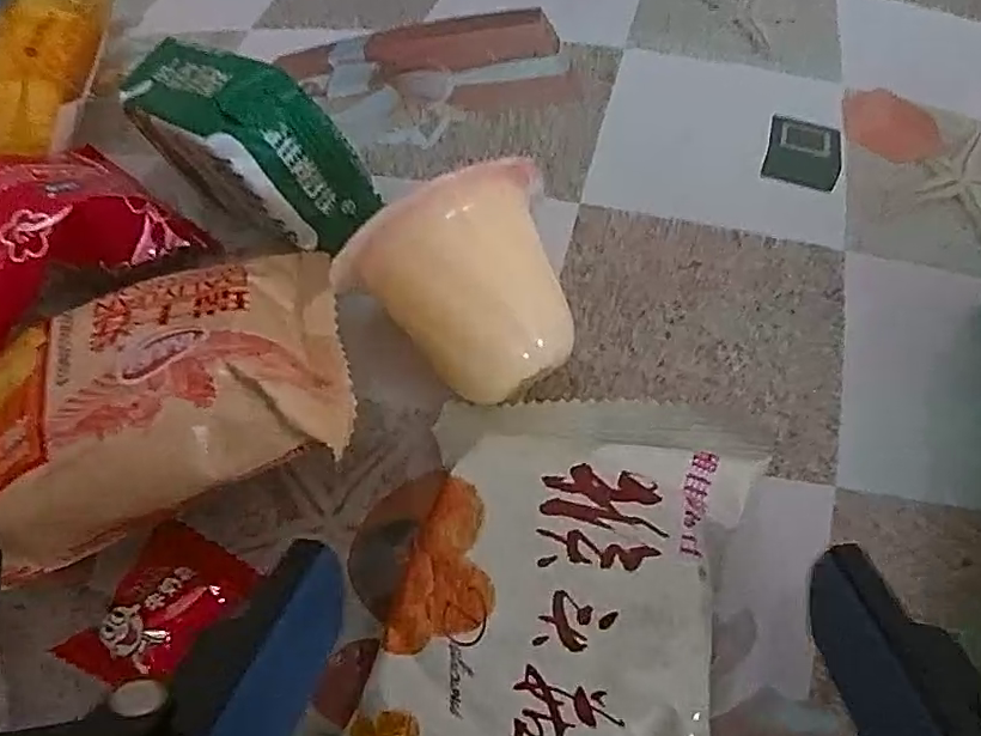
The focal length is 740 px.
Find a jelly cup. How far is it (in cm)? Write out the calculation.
Position in the image: (452, 259)
Edges: (414, 191), (531, 381)
Size in pixels = sqrt((531 - 414)^2 + (381 - 191)^2) = 223 px
Physical size: about 4.1 cm
Distance from the camera = focal length * physical size / size in pixels = 740 * 4.1 / 223 = 13.6 cm
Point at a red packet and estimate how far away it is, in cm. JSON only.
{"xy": [181, 583], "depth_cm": 12.2}
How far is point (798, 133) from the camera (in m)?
0.189
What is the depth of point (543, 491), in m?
0.122
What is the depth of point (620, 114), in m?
0.194
